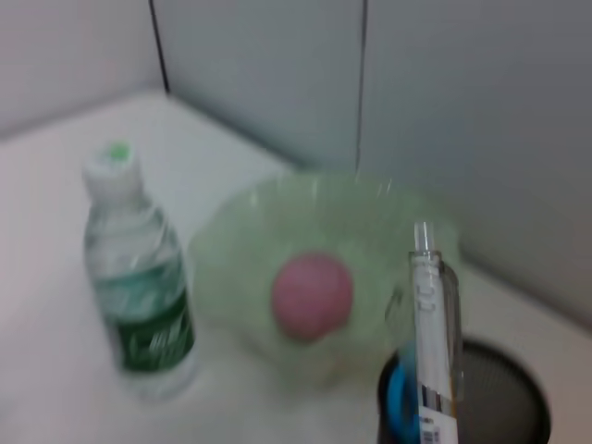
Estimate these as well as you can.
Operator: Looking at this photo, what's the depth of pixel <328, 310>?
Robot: About 0.418 m.
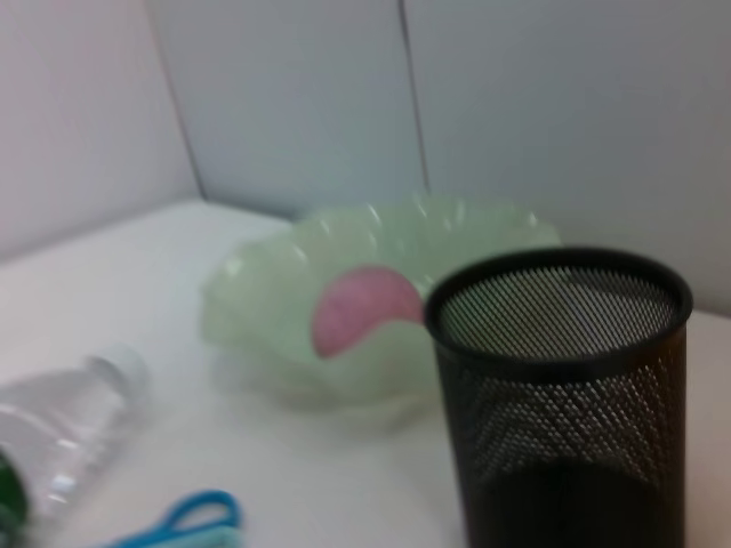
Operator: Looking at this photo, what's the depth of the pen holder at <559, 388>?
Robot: About 0.194 m.
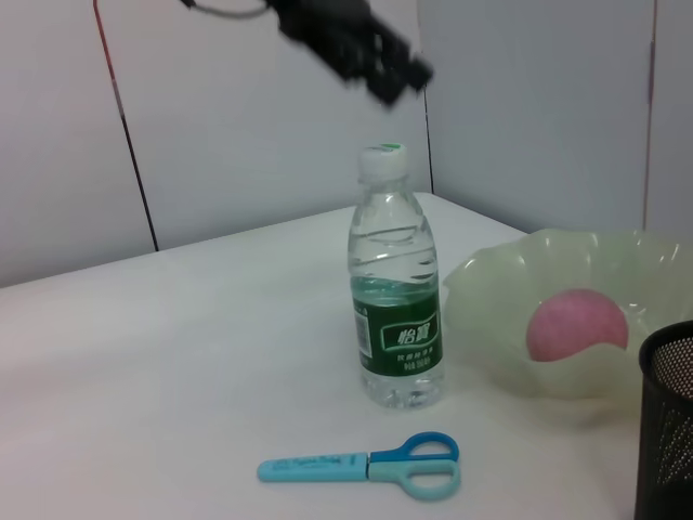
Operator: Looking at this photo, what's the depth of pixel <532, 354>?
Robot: About 0.467 m.
